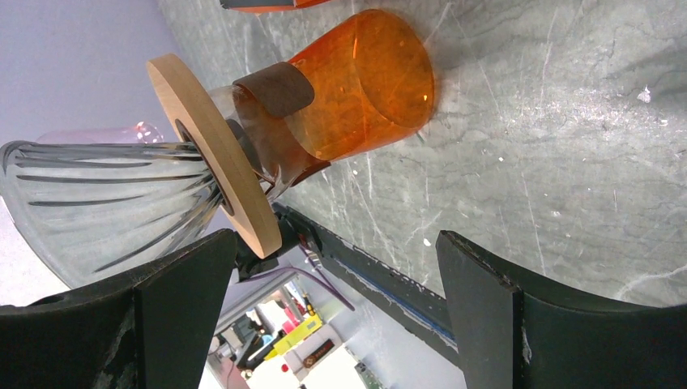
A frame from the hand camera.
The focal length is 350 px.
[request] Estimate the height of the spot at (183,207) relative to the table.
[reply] ~16.2 centimeters.
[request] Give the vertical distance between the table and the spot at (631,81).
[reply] ~0.0 centimeters.
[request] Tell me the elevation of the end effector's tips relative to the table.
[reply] ~11.7 centimeters.
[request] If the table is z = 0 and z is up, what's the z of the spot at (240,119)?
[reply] ~11.8 centimeters.
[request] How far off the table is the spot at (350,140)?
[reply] ~6.6 centimeters.
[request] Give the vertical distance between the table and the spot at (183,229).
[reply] ~16.7 centimeters.
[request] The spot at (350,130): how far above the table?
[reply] ~6.5 centimeters.
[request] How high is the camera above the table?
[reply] ~16.1 centimeters.
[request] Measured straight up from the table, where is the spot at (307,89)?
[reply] ~7.9 centimeters.
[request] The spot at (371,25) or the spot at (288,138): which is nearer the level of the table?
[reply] The spot at (371,25).
